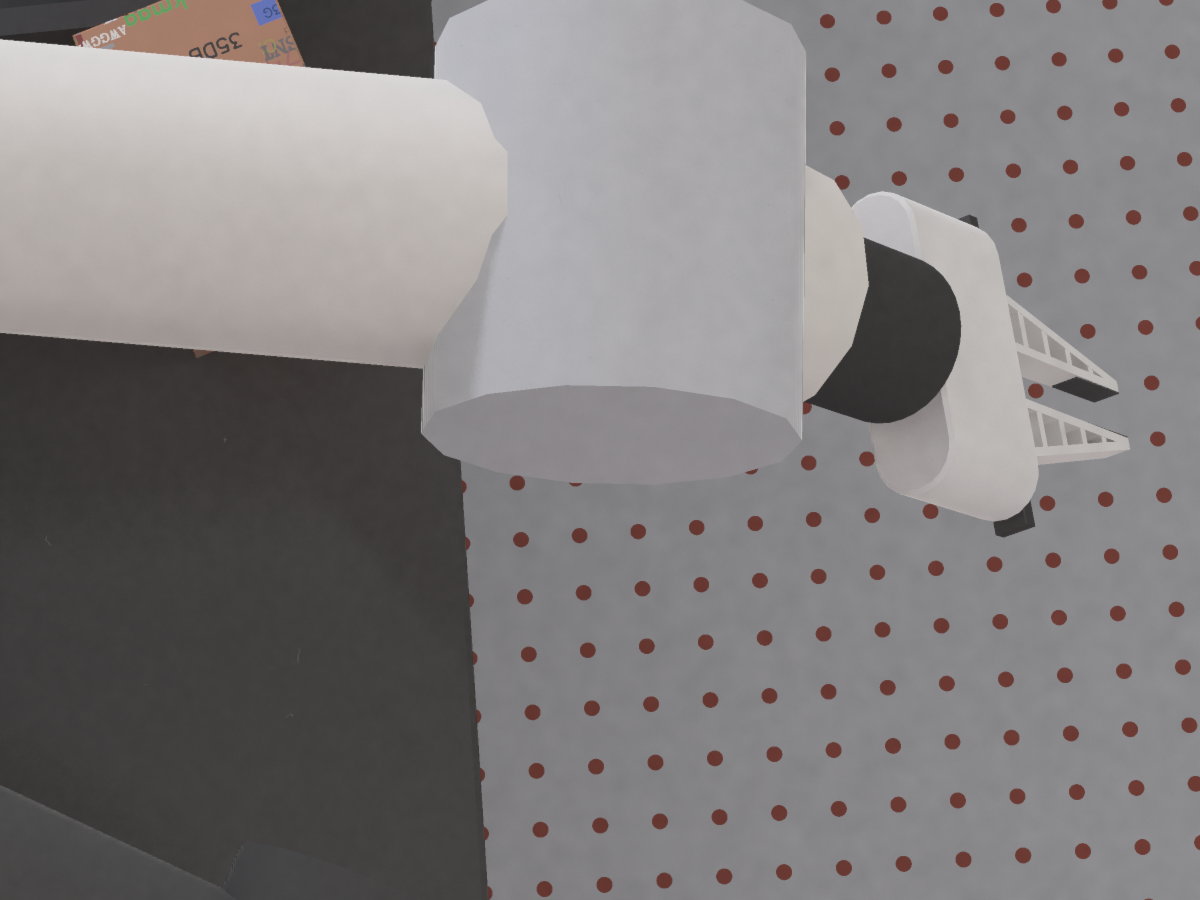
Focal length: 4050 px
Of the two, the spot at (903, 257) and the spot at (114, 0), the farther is the spot at (114, 0).
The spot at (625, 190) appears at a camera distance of 1.13m.
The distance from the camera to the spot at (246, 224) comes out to 1.13m.
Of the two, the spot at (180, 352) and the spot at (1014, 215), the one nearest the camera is the spot at (180, 352).
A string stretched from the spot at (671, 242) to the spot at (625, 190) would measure 0.02m.
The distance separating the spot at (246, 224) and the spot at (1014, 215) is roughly 1.45m.
